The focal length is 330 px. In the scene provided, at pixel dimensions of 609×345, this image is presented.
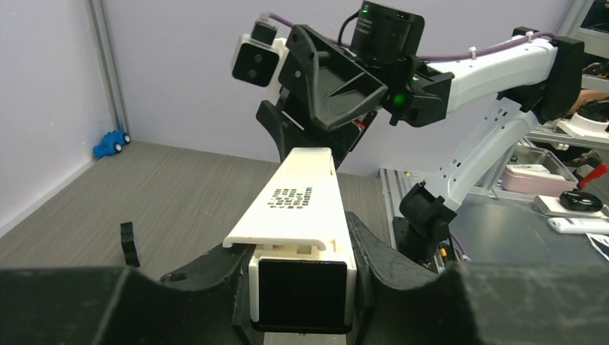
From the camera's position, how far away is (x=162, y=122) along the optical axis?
0.89 m

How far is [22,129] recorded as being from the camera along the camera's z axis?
0.62m

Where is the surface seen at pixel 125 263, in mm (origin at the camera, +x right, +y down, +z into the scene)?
(-307, 155, 557)

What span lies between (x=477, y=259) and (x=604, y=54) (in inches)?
23.89

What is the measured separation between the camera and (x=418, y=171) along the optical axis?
2.935ft

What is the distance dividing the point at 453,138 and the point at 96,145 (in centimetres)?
91.3

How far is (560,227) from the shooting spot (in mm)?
741

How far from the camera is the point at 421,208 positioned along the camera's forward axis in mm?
555

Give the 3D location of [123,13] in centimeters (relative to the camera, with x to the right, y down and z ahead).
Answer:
(-41.9, -36.8, 75.6)

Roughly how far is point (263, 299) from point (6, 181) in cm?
75.3

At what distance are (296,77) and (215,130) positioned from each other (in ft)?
2.02

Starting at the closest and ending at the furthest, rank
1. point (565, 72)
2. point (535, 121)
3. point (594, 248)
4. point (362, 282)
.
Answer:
point (362, 282)
point (565, 72)
point (535, 121)
point (594, 248)

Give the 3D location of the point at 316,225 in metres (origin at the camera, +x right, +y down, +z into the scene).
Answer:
(0.004, 0.016, 0.100)

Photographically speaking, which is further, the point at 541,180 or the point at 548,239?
the point at 541,180

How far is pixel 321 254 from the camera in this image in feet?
0.29

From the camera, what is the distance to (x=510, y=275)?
34 mm

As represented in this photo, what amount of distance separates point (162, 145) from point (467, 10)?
0.81 metres

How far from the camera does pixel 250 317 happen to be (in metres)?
0.09

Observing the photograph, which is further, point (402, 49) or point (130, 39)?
point (130, 39)

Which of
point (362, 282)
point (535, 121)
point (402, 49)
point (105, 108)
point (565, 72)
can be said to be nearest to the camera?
point (362, 282)

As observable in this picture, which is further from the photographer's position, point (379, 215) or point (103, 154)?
point (103, 154)

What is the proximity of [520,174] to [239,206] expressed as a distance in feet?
2.45

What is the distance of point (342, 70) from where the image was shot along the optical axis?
0.28 metres
